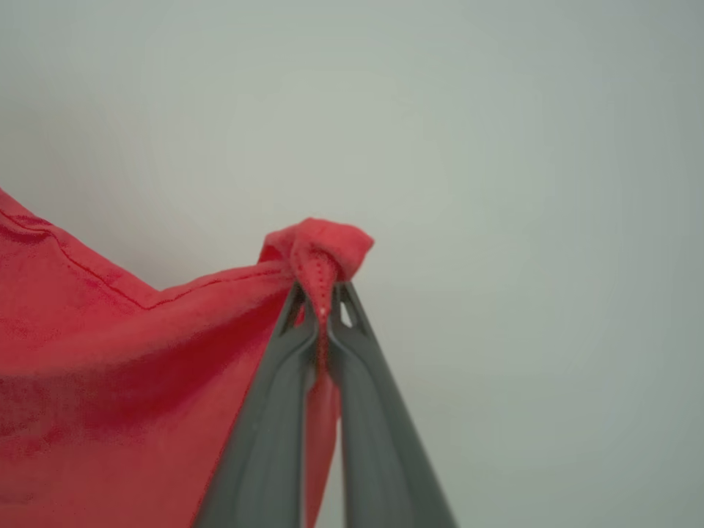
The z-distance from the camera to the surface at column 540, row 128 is 318 millimeters.
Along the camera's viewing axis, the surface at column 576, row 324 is 355 millimeters out.
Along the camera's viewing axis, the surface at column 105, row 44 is 260 millimeters out.
